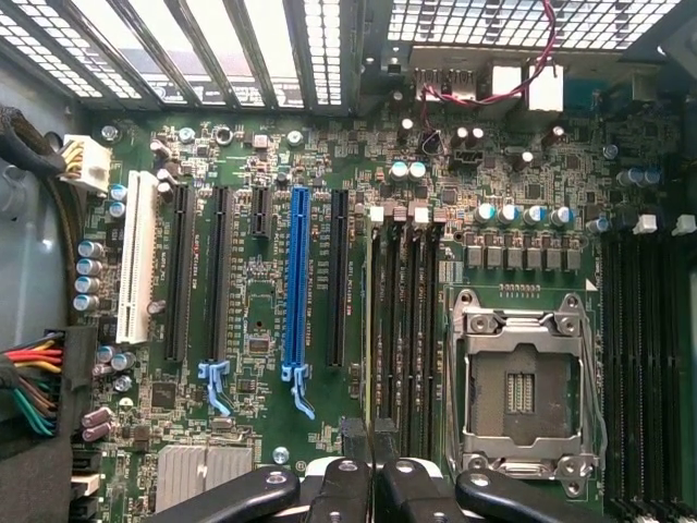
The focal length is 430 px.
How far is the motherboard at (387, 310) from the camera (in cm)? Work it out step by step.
Real span ≈ 27.5 cm
Opposite edges: (80, 319), (602, 305)
Apparent span = √((602 - 80)² + (319 - 305)²) = 522 px
Depth = focal length · real span / apparent span = 430 · 27.5 / 522 = 22.7 cm
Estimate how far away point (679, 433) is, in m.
0.22
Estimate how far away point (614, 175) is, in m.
0.23
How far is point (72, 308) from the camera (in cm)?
22.2
